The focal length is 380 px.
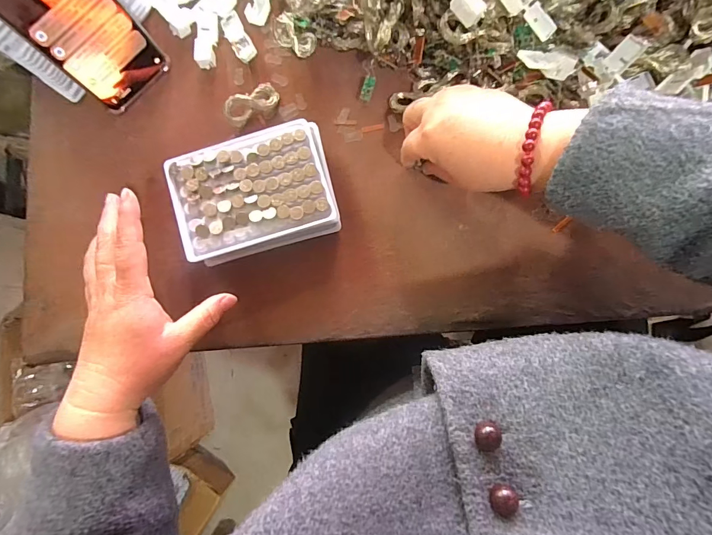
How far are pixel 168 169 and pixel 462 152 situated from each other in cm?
24.8

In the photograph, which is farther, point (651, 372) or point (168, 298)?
point (168, 298)

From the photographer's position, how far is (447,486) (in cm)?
20.2

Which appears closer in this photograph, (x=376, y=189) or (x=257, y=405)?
(x=376, y=189)

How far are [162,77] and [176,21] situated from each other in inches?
2.28

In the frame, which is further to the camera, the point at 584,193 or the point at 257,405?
the point at 257,405

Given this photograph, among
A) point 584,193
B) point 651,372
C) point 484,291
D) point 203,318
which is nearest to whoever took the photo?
point 651,372

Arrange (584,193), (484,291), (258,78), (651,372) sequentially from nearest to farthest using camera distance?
1. (651,372)
2. (584,193)
3. (484,291)
4. (258,78)

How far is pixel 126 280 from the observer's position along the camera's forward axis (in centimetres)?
27.5

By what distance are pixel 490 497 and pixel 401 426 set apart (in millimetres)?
56

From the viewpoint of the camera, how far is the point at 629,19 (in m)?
0.336

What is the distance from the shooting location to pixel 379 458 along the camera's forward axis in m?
0.199

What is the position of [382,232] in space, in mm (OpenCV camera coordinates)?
(24, -32, 357)

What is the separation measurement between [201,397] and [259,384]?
151 millimetres

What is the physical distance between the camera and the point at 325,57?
0.387 metres

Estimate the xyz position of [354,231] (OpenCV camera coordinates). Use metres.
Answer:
(-0.001, -0.034, 0.357)

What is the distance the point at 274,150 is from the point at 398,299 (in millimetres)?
171

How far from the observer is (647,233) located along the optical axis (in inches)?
8.93

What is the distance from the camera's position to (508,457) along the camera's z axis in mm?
204

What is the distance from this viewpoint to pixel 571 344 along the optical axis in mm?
224

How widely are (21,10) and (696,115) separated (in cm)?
46.5

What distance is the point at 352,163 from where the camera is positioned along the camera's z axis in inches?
14.47

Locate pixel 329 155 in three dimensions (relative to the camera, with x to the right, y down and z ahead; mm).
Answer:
(-25, -107, 367)
